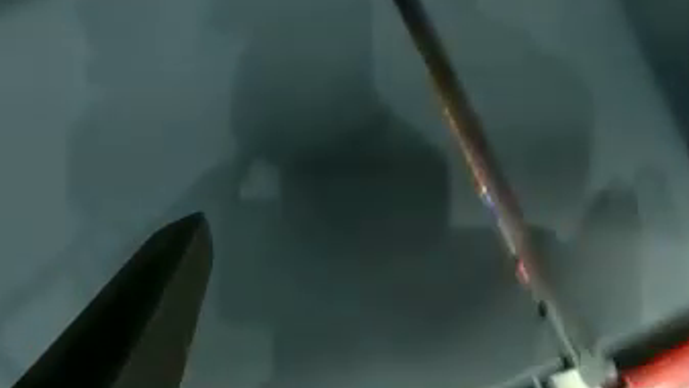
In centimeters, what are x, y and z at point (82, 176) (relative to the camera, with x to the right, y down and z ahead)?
(-6.3, -0.3, 17.3)

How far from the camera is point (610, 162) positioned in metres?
0.17

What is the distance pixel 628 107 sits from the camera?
16.9cm

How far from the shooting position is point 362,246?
0.17m

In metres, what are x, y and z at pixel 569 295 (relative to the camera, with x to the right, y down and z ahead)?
(0.057, 0.026, 0.163)

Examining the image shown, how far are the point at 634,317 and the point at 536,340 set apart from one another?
2.6cm

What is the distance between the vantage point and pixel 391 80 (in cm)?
17.3

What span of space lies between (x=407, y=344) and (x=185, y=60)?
89 millimetres

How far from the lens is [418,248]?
0.17 metres

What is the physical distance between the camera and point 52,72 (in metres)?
0.18

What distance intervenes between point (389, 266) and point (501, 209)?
0.104 ft

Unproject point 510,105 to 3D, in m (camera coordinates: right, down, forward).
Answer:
(0.042, -0.022, 0.171)

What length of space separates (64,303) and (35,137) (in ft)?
0.13

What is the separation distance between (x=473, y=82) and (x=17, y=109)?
0.367 ft

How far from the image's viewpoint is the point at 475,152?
0.557ft

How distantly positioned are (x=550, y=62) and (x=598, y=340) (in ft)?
0.24

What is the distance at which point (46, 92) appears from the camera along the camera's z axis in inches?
6.97

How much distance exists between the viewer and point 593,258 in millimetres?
164
